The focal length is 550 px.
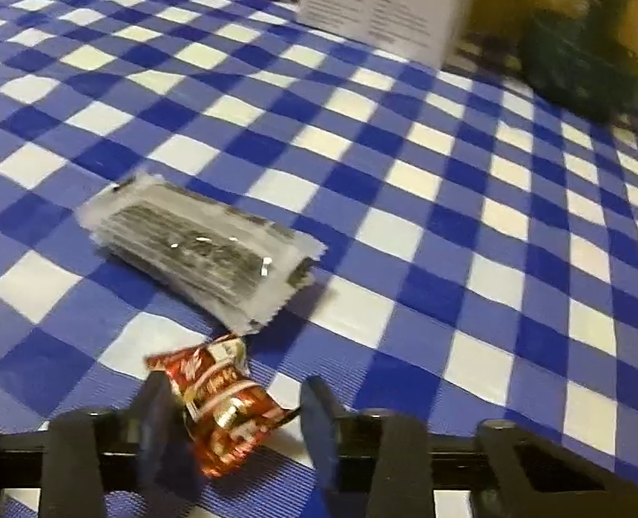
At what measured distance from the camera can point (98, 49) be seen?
334 mm

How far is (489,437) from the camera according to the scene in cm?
9.0

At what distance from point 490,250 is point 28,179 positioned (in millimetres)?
222

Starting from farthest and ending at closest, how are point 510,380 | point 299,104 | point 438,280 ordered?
point 299,104 > point 438,280 > point 510,380

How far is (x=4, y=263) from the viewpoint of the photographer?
190mm

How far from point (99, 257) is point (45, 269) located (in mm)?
22

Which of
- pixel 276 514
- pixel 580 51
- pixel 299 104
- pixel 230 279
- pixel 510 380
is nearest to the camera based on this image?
pixel 276 514

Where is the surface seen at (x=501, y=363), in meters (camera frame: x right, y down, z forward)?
(0.074, 0.041, 0.213)

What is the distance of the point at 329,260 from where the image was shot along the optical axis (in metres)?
0.233

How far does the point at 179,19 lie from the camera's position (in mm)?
397

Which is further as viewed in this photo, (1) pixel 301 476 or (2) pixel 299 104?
(2) pixel 299 104

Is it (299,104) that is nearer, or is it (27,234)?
(27,234)

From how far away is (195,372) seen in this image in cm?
14.1

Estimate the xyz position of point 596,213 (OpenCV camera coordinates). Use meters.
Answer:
(0.178, -0.028, 0.323)

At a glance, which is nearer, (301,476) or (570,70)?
(301,476)

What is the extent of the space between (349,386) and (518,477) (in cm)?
11.6

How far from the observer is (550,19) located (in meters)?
0.415

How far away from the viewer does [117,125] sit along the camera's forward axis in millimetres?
274

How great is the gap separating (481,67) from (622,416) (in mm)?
347

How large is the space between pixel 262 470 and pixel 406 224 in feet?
0.481

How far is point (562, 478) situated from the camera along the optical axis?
0.254 ft

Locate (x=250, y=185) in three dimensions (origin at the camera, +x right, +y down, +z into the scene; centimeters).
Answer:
(-3.2, -3.5, 26.1)

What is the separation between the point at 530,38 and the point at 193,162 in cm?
33.8
